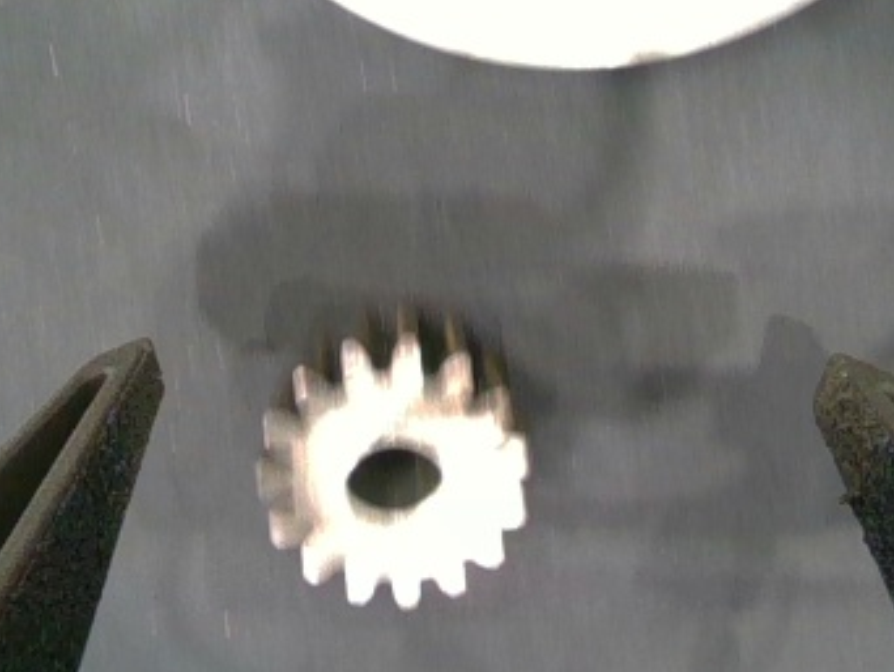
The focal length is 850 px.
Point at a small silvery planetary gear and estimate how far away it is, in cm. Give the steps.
Pixel: (393, 469)
Endpoints: (269, 507), (510, 426)
Apparent size = √((510 - 269)² + (507 - 426)²) = 254 px
Physical size ≈ 3.9 cm
Distance from the camera = focal length · physical size / apparent size = 850 · 3.9 / 254 = 13.1 cm
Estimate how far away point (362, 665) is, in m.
0.17
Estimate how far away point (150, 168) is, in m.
0.14
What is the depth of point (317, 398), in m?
0.13
